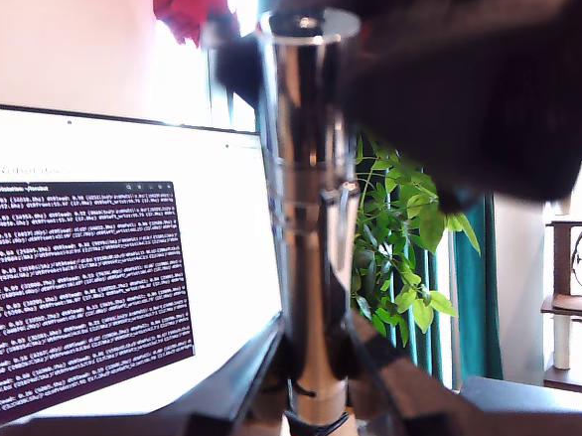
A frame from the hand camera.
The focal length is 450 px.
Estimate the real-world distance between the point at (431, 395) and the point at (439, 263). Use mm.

About 1756 mm

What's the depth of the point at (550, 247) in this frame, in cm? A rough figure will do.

About 224 cm

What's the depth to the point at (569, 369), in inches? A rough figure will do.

About 86 in

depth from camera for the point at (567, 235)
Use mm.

About 2151 mm

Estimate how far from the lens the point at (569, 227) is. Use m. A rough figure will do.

About 2.14 m

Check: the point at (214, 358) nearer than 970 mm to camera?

Yep

